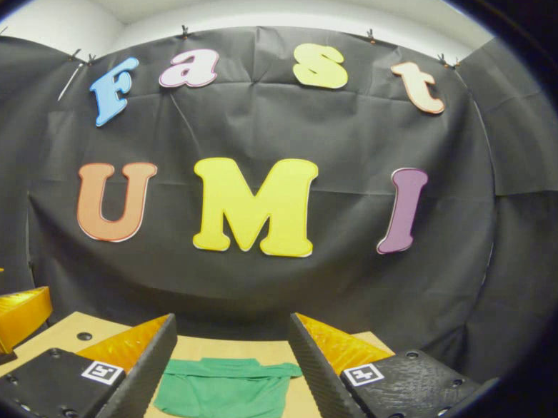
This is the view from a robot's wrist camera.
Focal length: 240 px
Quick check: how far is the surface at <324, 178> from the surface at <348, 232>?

192 mm

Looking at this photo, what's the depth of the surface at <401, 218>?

666 mm

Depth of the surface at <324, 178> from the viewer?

658 mm

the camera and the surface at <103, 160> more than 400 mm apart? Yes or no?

yes

